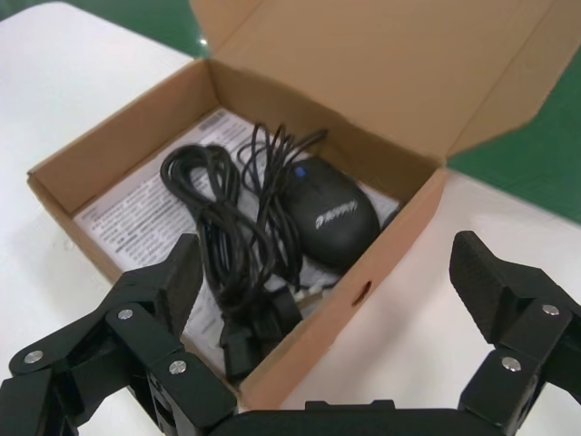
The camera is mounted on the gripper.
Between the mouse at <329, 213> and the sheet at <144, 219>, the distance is six inches.
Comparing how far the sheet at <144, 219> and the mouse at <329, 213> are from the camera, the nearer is the mouse.
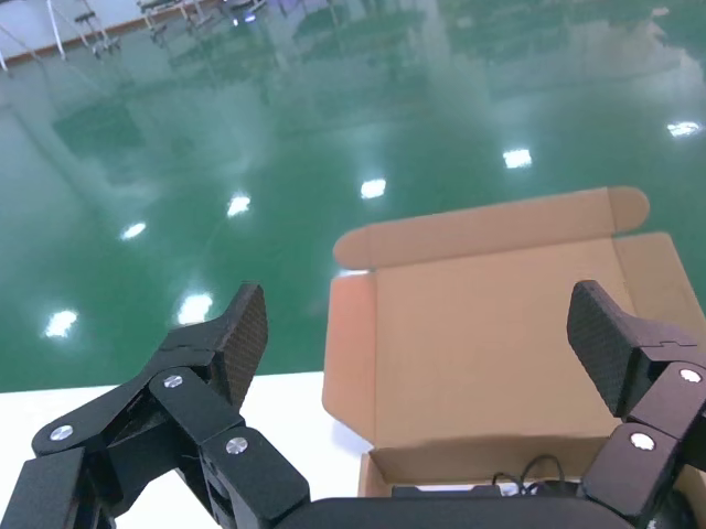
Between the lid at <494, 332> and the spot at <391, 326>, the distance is four inches.
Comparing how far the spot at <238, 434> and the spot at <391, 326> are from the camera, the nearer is the spot at <238, 434>.
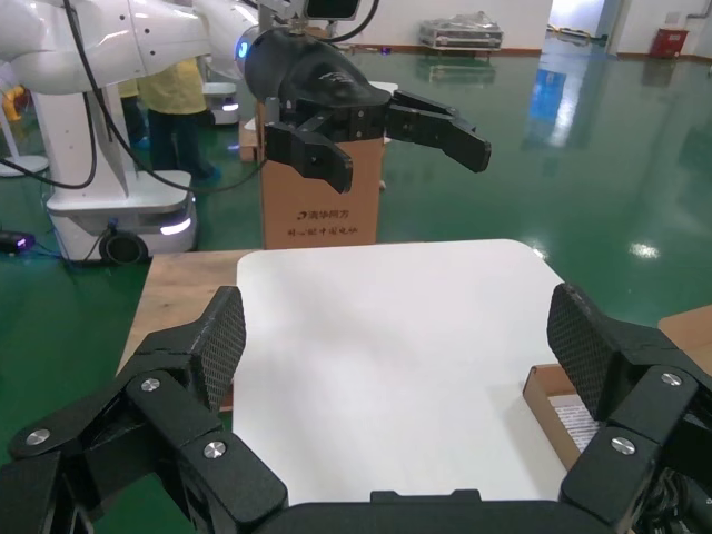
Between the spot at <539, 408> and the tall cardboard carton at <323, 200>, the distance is forty-eight inches.
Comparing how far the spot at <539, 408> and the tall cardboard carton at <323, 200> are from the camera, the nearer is the spot at <539, 408>.
